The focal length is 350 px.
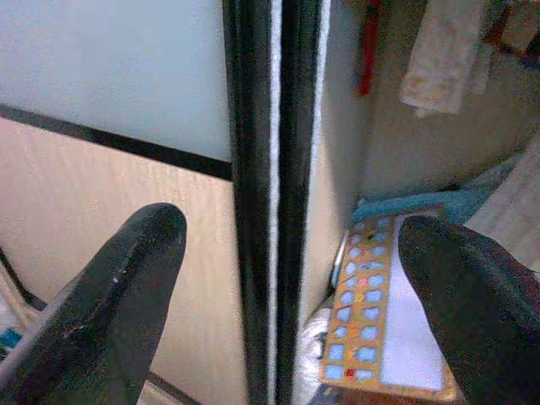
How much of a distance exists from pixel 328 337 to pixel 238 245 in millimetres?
354

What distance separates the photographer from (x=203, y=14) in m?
0.278

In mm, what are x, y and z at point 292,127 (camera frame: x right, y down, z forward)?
(19, -68, 310)

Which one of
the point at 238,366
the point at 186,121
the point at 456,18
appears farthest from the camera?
the point at 238,366

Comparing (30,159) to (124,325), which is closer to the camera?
(124,325)

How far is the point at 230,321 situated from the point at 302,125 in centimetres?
32.6

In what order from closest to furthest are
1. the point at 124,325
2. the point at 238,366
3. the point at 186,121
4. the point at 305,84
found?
the point at 124,325, the point at 305,84, the point at 186,121, the point at 238,366

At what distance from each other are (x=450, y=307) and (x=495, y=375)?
1.6 cm

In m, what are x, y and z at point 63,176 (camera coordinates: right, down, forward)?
(-0.326, -0.041, 0.538)

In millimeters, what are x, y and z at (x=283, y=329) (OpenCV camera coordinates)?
(17, 175, 477)

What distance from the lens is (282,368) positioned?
1.747 ft

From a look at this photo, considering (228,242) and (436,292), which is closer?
(436,292)

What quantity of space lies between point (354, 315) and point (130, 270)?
63.9 cm

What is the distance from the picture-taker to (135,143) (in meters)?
0.409

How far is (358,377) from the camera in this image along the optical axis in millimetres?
564

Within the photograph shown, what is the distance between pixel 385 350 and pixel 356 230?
294 mm

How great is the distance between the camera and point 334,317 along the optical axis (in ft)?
2.180

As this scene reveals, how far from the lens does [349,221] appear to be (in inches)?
32.26

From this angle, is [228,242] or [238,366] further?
[238,366]

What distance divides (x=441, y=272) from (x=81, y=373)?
0.075 metres

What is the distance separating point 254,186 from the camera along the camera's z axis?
1.111 ft

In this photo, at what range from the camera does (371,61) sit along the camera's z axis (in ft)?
1.726

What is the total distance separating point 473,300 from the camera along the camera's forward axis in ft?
0.224
